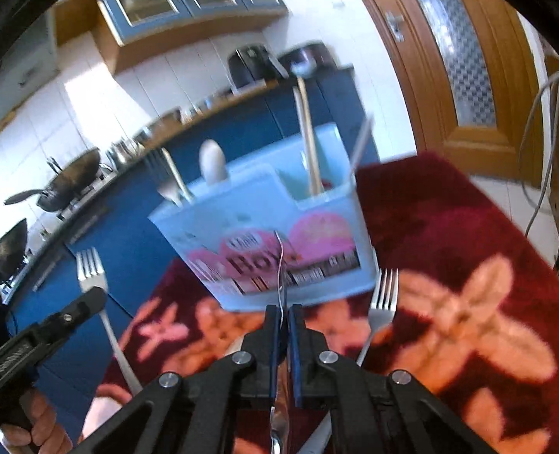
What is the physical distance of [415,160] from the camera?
380 mm

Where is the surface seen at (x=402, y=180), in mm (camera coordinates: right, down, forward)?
(198, -79, 345)

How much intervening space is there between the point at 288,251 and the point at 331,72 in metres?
1.31

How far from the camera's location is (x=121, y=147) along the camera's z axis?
850 millimetres

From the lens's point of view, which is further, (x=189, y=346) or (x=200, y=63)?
(x=200, y=63)

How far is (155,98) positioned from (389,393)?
1.39m

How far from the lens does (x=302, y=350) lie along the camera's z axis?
3.15 inches

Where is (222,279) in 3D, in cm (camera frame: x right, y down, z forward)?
(-5.9, 5.4, 23.6)

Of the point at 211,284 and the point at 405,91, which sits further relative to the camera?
the point at 405,91

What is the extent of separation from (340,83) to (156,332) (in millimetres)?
1442

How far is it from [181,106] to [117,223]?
85.5cm

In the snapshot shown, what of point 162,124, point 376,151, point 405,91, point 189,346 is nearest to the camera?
point 189,346

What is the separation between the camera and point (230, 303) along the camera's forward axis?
26.2 cm

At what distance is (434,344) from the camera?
0.434ft

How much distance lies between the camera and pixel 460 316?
13.9 centimetres

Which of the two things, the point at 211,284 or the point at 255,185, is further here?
the point at 211,284

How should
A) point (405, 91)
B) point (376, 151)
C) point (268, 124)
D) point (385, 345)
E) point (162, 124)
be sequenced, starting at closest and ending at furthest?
point (385, 345) → point (162, 124) → point (268, 124) → point (405, 91) → point (376, 151)

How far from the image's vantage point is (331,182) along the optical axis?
22.1 centimetres

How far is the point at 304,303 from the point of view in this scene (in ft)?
0.76

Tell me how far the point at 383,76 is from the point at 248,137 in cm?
99.4

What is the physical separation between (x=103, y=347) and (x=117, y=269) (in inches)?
10.31

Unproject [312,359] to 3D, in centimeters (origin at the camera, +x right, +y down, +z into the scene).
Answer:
(1.2, 4.7, 7.5)

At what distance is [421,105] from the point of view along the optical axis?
1.09 meters
